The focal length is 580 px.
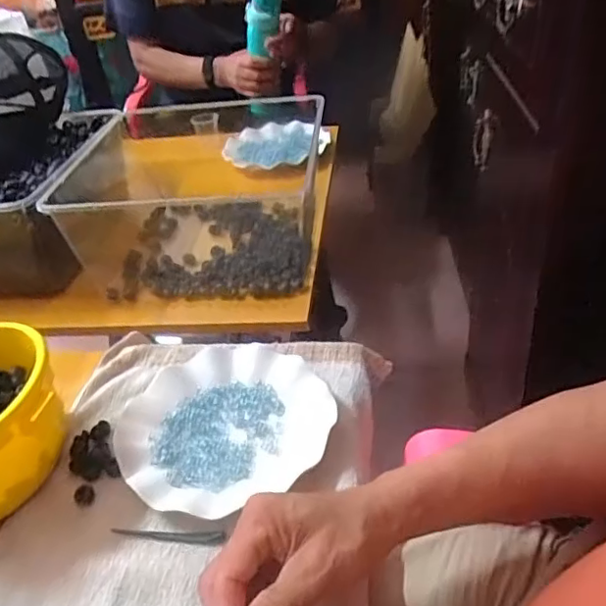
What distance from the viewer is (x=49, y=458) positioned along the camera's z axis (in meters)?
0.49

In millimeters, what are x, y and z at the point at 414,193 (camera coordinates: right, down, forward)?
(344, -338, 1804)

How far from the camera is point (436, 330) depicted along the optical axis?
60.37 inches

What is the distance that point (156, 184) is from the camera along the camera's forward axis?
3.312ft

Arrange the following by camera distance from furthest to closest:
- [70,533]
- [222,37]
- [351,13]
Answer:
[351,13], [222,37], [70,533]

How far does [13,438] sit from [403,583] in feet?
1.03

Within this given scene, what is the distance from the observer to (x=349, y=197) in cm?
183.3

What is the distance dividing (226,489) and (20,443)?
0.16 meters

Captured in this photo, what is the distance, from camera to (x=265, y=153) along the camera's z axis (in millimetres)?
1003

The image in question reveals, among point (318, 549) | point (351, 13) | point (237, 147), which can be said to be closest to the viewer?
point (318, 549)

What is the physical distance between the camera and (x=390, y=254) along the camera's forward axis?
1.58 meters

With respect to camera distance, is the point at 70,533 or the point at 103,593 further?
the point at 70,533

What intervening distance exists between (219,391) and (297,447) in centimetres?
10.6

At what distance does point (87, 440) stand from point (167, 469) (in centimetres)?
9.3

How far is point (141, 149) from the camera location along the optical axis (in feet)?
3.53

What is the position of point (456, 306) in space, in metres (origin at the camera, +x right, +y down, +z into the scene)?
(0.400, 0.009, 1.523)

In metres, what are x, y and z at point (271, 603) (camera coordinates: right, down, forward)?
(-0.018, 0.167, 0.324)

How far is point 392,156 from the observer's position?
183.0 cm

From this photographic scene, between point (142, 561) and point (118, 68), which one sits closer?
point (142, 561)

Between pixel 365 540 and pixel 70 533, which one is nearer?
pixel 365 540

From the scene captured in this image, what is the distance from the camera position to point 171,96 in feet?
4.88

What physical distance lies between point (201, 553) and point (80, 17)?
67.39 inches

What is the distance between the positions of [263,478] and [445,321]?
1.12 m
